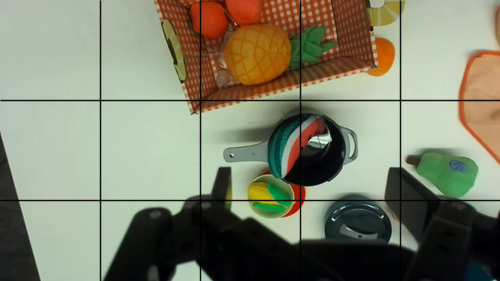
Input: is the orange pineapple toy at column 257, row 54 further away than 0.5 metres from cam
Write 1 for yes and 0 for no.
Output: 0
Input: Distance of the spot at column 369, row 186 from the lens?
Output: 0.519 metres
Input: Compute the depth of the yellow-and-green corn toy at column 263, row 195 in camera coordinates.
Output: 0.482 metres
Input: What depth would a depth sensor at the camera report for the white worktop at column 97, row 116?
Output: 0.530 metres
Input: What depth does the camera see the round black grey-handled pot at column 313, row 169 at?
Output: 0.453 metres
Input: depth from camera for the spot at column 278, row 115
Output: 0.499 metres
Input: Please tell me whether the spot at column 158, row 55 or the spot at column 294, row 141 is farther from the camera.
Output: the spot at column 158, row 55
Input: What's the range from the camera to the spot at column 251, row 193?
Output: 0.488 metres
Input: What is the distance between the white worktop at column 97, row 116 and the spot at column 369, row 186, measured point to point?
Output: 0.513 metres
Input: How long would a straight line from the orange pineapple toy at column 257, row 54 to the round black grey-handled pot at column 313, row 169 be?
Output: 0.196 metres
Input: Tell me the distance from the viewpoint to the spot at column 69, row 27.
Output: 0.490 metres
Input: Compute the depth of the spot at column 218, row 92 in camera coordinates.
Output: 0.465 metres
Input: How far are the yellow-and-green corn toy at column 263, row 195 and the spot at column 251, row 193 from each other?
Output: 0.021 metres
